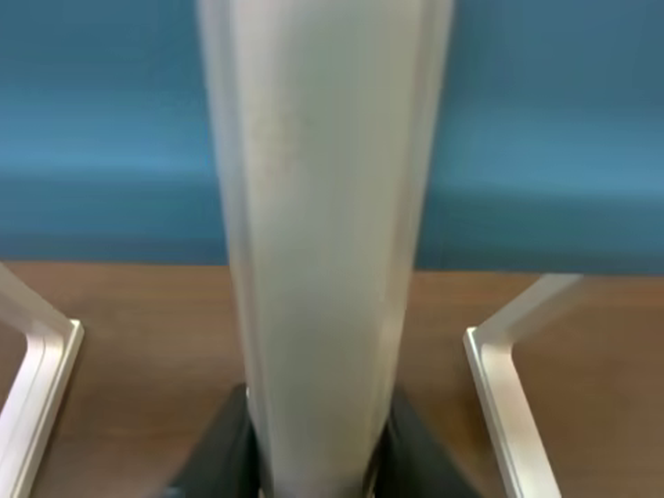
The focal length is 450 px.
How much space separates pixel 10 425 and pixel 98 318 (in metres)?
0.09

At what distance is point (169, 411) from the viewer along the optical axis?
0.27 m

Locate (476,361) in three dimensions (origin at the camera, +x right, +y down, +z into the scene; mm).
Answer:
(96, 75, 304)

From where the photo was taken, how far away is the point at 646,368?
331 millimetres

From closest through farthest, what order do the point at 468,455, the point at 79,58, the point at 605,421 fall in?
1. the point at 79,58
2. the point at 468,455
3. the point at 605,421

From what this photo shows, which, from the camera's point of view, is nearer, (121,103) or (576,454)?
(121,103)

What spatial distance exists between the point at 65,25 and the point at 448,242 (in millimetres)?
71

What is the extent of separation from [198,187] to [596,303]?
0.38 meters

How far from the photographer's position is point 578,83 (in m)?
0.08

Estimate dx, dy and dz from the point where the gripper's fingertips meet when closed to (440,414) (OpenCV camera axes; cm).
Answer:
(7.3, 7.5, 19.4)

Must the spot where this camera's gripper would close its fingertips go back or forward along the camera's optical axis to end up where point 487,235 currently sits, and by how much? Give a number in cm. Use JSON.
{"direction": "back", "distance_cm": 1.7}

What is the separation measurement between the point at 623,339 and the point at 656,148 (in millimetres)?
322

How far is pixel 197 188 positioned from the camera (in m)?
0.07

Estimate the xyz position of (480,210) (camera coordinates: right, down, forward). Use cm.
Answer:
(2.6, -0.7, 8.0)

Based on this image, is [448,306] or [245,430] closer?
[245,430]

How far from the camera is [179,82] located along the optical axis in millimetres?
70

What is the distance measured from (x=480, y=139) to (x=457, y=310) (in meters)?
0.29

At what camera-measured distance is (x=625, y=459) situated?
284 mm

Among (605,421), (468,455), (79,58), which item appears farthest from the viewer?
(605,421)

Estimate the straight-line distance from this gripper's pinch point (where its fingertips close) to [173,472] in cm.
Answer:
19.9

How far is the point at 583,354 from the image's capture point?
1.094 ft

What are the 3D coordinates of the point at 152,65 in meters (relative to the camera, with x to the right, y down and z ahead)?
(-0.028, -0.028, 0.069)

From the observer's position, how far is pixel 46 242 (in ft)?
0.25

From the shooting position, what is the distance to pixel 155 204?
74 mm

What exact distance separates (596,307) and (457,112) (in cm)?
35.2

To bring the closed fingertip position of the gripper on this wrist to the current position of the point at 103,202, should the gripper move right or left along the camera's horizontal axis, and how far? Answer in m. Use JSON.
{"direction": "left", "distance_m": 0.034}

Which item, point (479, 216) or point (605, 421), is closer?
point (479, 216)
